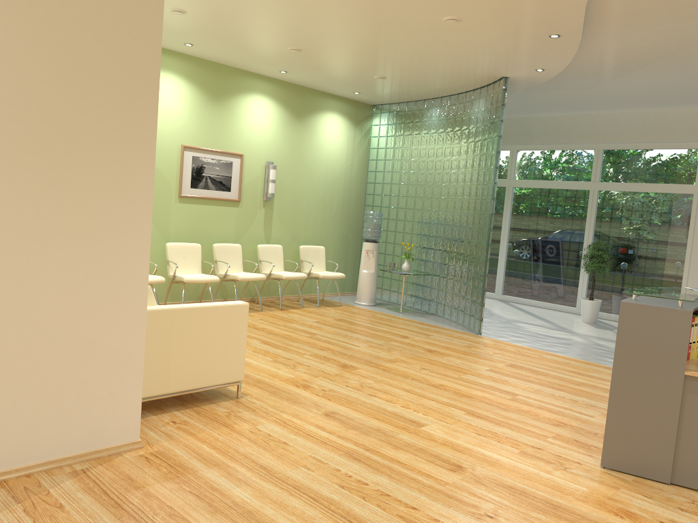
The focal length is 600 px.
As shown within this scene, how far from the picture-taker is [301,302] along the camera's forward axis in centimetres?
899

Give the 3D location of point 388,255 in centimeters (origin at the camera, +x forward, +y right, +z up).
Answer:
(1027, 67, 10)

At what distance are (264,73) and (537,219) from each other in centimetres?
571

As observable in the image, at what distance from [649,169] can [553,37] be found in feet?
16.4

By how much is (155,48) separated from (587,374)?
17.1 ft

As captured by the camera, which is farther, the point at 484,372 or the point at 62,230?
the point at 484,372

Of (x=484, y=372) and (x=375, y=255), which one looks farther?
(x=375, y=255)

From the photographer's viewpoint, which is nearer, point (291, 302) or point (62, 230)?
point (62, 230)

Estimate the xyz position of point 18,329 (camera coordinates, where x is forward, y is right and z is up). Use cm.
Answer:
(302, -165, -34)

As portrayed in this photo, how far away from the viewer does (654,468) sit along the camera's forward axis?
146 inches

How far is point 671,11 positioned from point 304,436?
191 inches

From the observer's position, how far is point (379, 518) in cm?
298

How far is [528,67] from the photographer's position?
712 cm

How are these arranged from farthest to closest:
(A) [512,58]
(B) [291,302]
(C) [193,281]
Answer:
(B) [291,302] > (C) [193,281] > (A) [512,58]

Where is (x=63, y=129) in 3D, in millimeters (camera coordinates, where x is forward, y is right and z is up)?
(3057, -1446, 667)

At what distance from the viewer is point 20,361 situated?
304 cm

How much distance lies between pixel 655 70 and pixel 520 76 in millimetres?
1591

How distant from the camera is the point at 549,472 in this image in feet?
12.2

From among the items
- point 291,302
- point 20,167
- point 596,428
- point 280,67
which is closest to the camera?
point 20,167

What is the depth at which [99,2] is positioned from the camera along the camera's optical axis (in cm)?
311

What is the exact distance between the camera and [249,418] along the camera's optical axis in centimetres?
421

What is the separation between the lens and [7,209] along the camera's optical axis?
2.92 m

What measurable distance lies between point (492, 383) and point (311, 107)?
5622 millimetres
